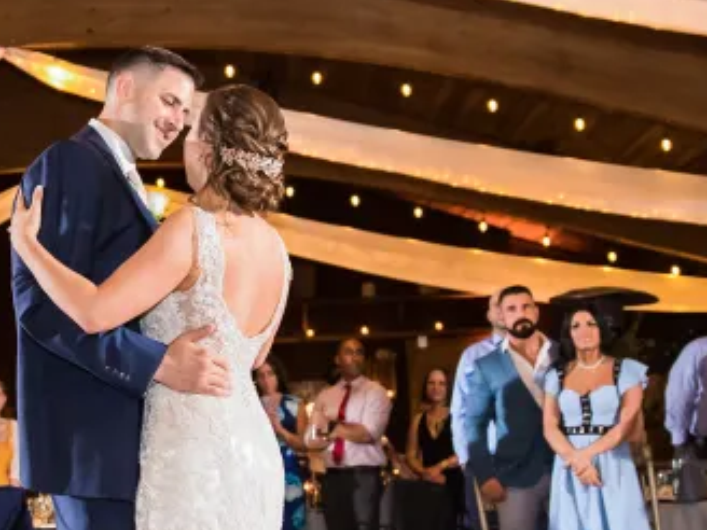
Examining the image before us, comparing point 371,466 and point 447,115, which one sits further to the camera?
point 447,115

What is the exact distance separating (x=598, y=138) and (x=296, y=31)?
166 inches

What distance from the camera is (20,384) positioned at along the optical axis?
282 centimetres

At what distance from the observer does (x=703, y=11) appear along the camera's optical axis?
6.20 meters

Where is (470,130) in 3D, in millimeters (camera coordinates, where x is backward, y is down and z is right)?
(-13600, -1126, 958)

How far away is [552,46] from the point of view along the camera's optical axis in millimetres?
9931

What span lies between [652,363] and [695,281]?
12.0ft

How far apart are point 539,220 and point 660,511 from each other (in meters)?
6.49

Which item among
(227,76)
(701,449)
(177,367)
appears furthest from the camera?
(227,76)

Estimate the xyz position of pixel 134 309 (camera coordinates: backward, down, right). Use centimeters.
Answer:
(-267, 7, -37)

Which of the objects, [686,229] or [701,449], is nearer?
[701,449]

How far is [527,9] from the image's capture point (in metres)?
9.81

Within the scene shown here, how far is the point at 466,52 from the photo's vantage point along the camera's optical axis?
390 inches

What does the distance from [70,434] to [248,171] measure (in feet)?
1.85

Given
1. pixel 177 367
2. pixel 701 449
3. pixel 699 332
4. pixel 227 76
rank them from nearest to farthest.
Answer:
pixel 177 367
pixel 701 449
pixel 227 76
pixel 699 332

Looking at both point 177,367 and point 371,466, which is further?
point 371,466

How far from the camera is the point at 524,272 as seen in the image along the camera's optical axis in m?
12.0

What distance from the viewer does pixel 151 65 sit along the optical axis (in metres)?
2.88

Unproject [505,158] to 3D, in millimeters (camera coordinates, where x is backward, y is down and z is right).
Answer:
(-9264, -605, 845)

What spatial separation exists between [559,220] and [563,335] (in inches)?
262

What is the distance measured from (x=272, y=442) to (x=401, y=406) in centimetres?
1511

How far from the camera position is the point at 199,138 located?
112 inches

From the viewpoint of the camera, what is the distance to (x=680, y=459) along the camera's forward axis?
732 cm
